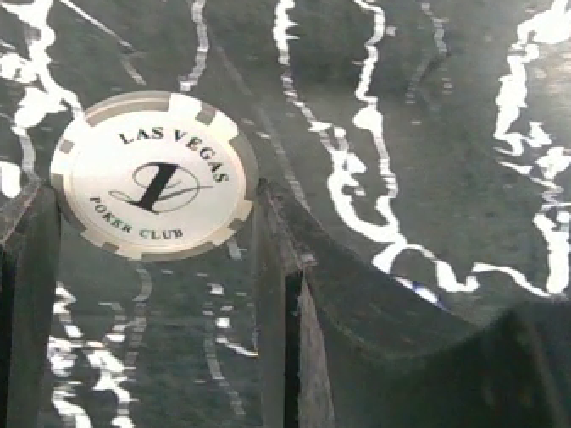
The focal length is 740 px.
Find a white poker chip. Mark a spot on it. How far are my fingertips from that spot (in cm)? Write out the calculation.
Where the fingertips would meet: at (155, 199), depth: about 14.9 cm
White poker chip: at (155, 164), depth: about 14.3 cm
Ahead = object depth - fingertip depth = 14.3 - 14.9 = -0.6 cm
Right of the fingertips: about 0.0 cm
Down from the fingertips: about -0.7 cm
Straight-line distance = sqrt(ahead^2 + right^2 + down^2) = sqrt((-0.6)^2 + 0.0^2 + (-0.7)^2) = 0.9 cm
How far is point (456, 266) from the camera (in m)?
0.228
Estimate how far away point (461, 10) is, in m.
0.203
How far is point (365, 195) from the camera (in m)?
0.230
